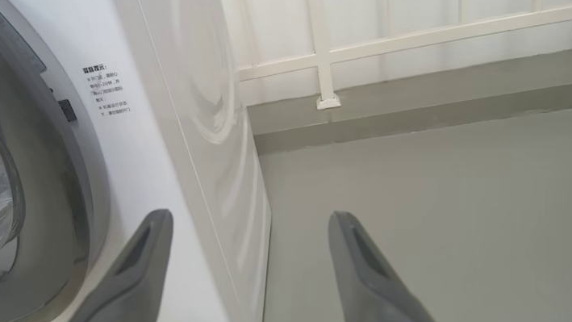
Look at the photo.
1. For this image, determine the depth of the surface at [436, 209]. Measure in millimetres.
908 millimetres
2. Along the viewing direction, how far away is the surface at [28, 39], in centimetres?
31.8 centimetres
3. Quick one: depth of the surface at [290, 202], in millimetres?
1026 millimetres
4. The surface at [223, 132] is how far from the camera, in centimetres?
60.2 centimetres
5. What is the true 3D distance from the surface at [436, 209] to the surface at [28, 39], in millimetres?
826 millimetres
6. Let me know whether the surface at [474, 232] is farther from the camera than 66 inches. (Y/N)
N
